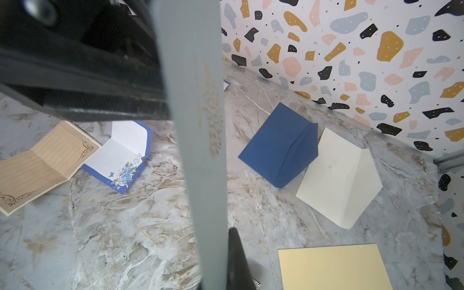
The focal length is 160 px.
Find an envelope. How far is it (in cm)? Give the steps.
Location: (281, 150)
Endpoints: (260, 127), (308, 164)
Apparent size = √((308 − 260)² + (164 − 127)²) = 61 px
Actual size ≈ 14.8 cm
Distance = focal length × actual size ÷ apparent size = 160 × 14.8 ÷ 61 = 38.8 cm
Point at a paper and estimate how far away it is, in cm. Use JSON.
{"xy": [340, 185], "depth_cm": 39.8}
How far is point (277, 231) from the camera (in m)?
0.345
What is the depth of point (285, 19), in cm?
40.1
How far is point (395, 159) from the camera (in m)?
0.445
